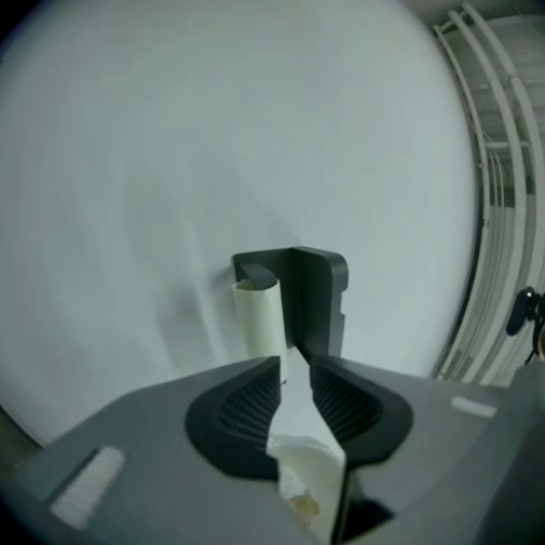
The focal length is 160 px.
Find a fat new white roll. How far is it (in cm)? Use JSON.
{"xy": [260, 308], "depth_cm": 11.7}
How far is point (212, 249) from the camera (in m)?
0.17
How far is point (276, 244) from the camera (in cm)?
19.6
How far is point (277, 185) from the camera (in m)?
0.18
